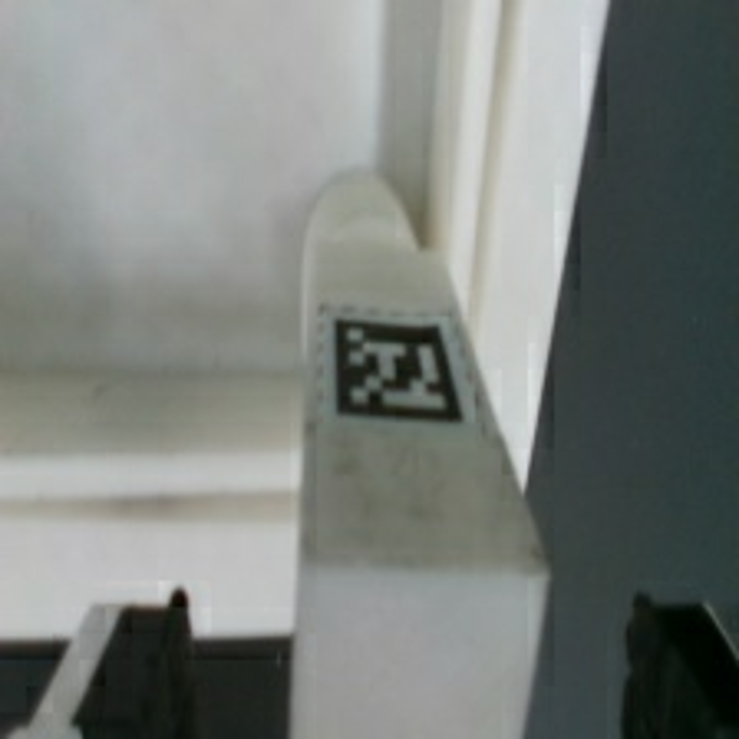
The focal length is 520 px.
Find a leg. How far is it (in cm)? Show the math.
Location: (414, 496)
Edges: (304, 454), (508, 459)
Span in the image = sqrt((508 - 304)^2 + (459 - 454)^2) = 204 px
True span ≈ 3.1 cm
Depth = focal length * true span / span in the image = 520 * 3.1 / 204 = 7.9 cm
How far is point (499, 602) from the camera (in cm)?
6.9
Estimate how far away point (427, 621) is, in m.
0.069
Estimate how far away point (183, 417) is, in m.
0.141
